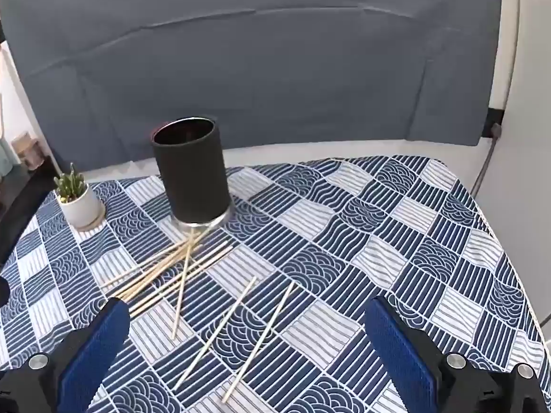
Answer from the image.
Where, left or right, would the black cup be in a left-right mirrored copy of the picture? right
Suppose the picture is shown in a mirror. Does the black cup then appear on the left? no
Pushing the white pot at (84, 210) leftward: does that bring it nearer the image centre? no
